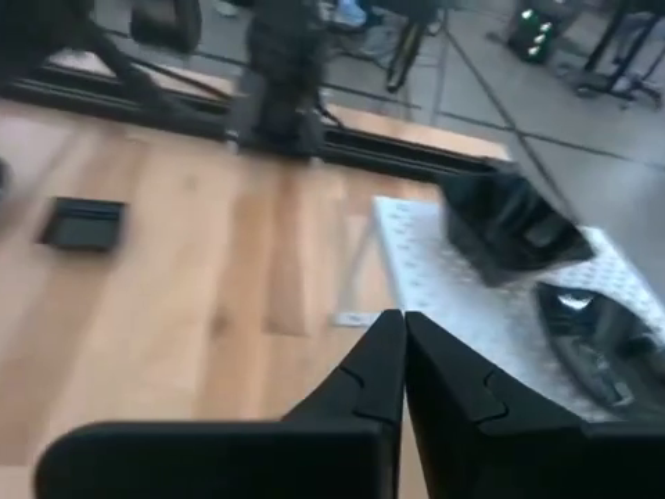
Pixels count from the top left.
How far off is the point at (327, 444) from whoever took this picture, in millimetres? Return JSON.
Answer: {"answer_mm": 35}
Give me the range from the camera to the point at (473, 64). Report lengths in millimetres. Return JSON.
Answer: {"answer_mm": 4119}
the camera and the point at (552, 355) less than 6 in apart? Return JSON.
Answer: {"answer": false}
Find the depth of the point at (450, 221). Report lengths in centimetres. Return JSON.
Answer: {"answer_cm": 29.9}
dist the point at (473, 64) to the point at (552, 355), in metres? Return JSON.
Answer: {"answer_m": 4.420}
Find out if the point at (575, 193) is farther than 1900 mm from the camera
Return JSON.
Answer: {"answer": true}
